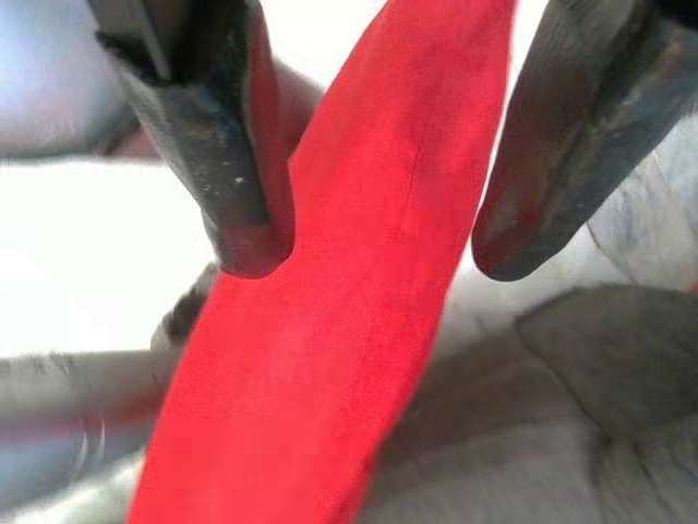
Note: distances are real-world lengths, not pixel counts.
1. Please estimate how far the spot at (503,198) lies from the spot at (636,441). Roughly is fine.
37 centimetres
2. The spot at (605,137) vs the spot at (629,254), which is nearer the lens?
the spot at (605,137)
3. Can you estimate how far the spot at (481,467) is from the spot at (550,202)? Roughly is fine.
43 centimetres
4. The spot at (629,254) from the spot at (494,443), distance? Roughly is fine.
49 centimetres
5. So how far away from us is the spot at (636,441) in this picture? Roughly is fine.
35 centimetres
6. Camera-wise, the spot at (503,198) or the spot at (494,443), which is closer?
the spot at (503,198)
